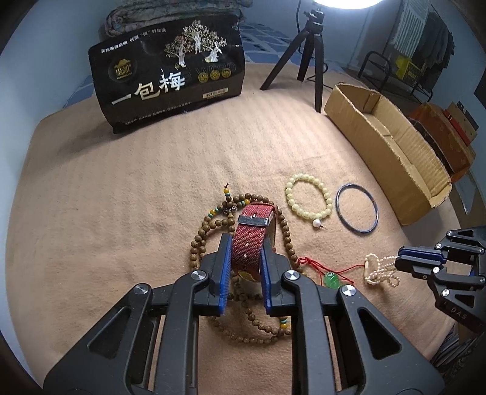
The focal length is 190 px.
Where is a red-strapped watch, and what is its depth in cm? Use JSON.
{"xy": [257, 218], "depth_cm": 11.8}
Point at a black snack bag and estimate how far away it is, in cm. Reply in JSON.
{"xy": [152, 73], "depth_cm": 20.3}
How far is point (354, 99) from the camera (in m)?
0.301
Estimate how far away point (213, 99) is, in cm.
28.8
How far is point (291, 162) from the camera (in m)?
0.236
